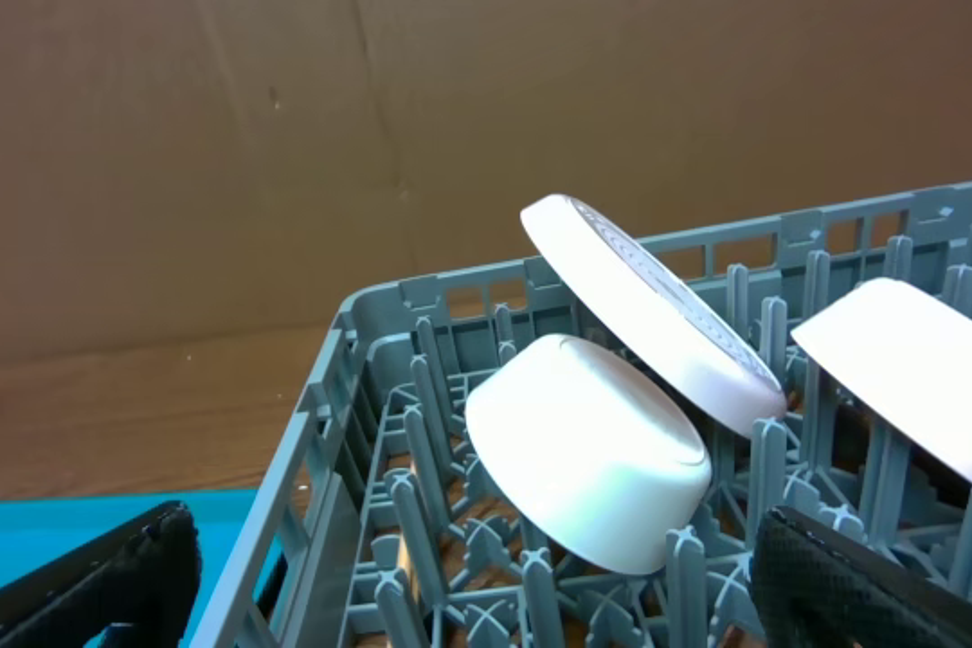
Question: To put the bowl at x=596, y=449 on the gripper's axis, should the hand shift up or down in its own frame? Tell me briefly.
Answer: Go down.

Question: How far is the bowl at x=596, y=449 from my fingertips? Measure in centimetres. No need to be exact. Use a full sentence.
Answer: The straight-line distance between the gripper tips and the bowl at x=596, y=449 is 14 cm.

